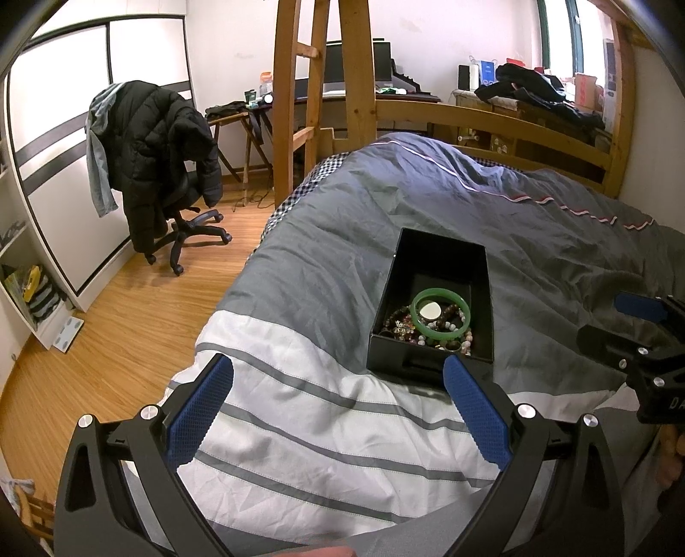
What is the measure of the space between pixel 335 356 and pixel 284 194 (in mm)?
517

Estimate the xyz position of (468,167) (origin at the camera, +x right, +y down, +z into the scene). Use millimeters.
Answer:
(321, -294, 559)

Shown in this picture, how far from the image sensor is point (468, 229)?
414 millimetres

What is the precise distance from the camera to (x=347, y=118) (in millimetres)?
746

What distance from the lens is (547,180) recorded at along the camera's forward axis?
1.724 ft

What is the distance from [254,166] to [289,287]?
2.135 m

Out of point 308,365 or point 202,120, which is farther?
point 202,120

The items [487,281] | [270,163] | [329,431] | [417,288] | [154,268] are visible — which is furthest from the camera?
[270,163]

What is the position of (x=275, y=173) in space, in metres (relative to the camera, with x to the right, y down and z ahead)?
(-0.165, -0.283, 0.614)

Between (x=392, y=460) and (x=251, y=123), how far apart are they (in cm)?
178.4

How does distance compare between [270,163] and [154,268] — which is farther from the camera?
[270,163]

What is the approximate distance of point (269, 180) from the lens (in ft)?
6.755

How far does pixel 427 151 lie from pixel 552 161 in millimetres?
677

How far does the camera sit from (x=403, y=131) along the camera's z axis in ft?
5.622

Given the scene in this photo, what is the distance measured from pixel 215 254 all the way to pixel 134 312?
1.893ft

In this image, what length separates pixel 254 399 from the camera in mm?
195

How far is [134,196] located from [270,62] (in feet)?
5.081

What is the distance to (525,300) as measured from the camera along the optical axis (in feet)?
0.995

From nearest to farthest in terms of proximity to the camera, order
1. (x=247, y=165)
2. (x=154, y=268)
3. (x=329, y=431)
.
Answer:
(x=329, y=431) → (x=154, y=268) → (x=247, y=165)

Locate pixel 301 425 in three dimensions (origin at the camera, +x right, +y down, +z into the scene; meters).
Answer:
(-0.032, 0.117, 0.198)

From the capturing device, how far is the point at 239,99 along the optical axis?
172.1cm

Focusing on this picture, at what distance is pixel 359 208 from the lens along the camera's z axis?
405 mm
